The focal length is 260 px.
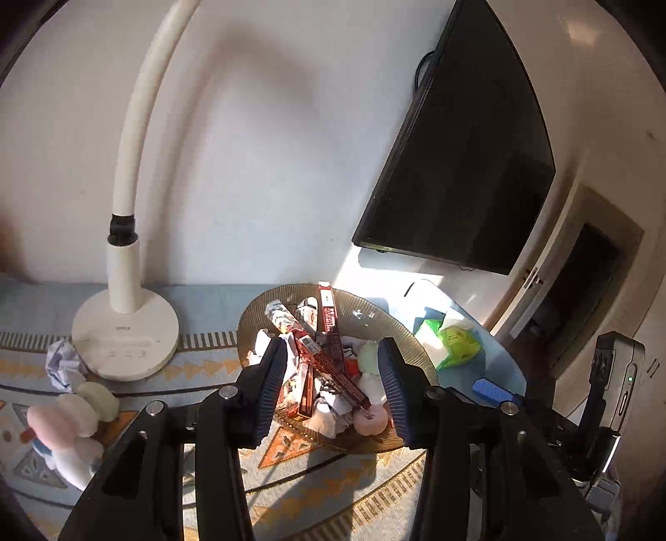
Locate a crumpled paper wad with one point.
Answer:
(63, 362)

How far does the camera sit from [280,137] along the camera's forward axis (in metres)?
0.313

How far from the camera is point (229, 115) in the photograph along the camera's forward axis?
26.0cm

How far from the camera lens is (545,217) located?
128.0 cm

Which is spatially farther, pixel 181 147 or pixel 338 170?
pixel 338 170

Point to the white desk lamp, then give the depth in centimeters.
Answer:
(125, 337), 22.6 centimeters

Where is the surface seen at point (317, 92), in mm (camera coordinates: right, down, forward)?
(-18, -262, 294)

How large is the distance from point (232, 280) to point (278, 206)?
148 millimetres

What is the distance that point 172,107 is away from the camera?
215mm

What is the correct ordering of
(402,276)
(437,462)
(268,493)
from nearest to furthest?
(437,462) → (268,493) → (402,276)

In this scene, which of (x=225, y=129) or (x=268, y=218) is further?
(x=268, y=218)

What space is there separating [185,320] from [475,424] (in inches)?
14.01

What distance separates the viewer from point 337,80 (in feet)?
0.961

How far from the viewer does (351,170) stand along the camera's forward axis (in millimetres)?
403

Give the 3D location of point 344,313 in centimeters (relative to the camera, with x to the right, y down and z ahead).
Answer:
(2.3, 5.8, 40.8)

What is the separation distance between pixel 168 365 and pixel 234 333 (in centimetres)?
11.1

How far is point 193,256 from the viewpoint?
352 millimetres

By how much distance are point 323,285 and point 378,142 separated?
264 mm

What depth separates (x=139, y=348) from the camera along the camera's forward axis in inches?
8.94
